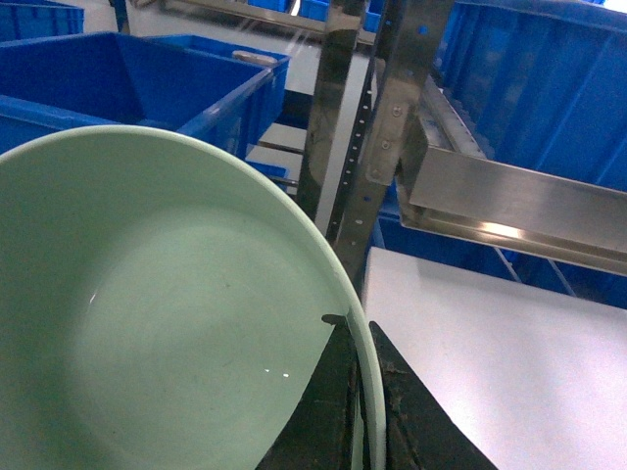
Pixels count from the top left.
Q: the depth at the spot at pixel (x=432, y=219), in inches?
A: Approx. 20 in
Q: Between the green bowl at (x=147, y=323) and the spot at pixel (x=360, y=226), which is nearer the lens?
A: The green bowl at (x=147, y=323)
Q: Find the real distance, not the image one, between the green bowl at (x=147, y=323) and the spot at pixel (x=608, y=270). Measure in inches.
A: Approx. 22 in
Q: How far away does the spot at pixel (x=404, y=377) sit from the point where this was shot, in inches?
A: Approx. 3 in
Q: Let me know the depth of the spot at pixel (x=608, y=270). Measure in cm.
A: Approx. 49 cm
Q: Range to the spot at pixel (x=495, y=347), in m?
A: Approx. 0.48 m
